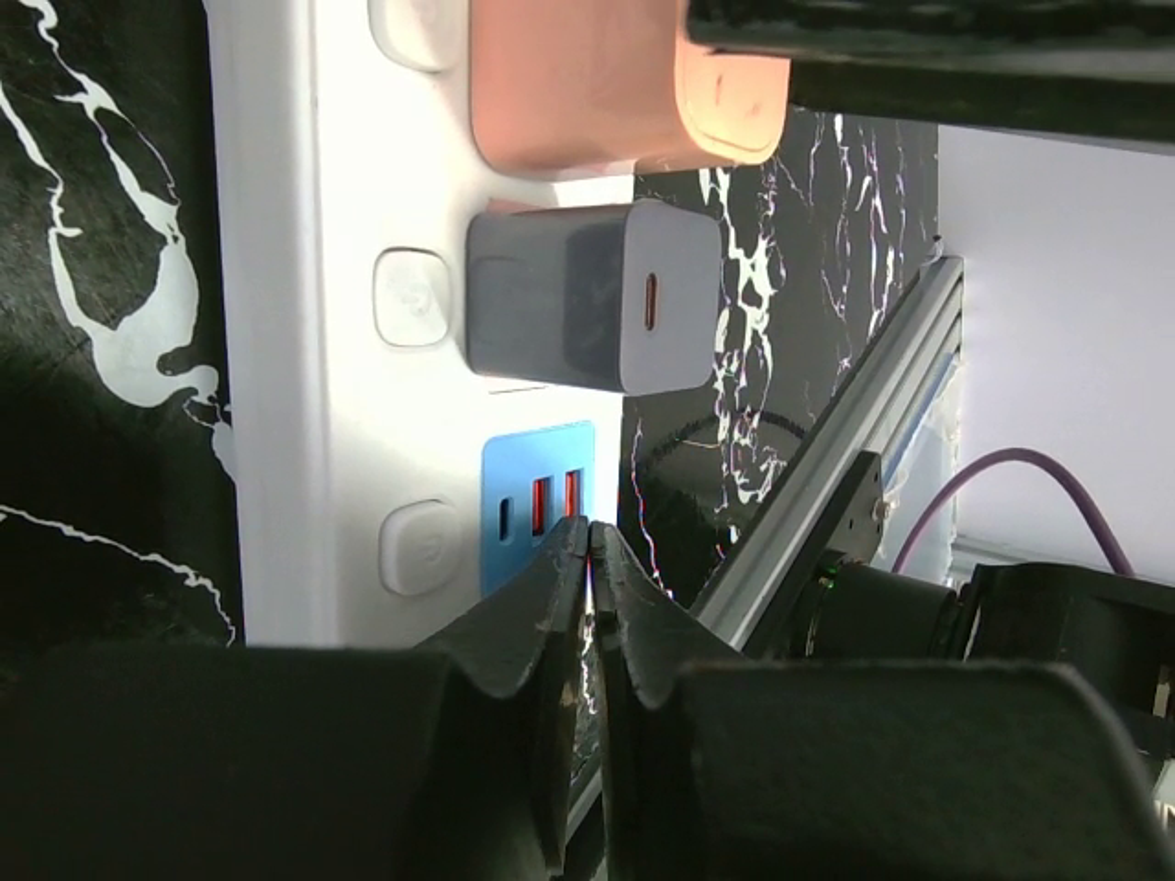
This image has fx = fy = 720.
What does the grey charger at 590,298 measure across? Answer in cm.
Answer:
2.6 centimetres
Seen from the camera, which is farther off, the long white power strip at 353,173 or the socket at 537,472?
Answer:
The socket
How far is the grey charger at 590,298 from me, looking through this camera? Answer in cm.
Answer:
10.5 centimetres
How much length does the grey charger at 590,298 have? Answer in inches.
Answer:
1.6 inches
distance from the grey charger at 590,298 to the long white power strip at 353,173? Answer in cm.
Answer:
3.8 centimetres
